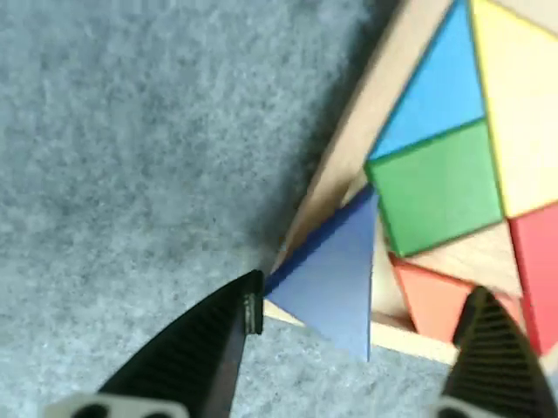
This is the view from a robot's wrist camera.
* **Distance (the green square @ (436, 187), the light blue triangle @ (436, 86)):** 1.2 in
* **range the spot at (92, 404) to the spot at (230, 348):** 1.3 in
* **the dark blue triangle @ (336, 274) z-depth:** 4.7 in
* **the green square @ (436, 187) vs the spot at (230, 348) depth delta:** 0.9 in
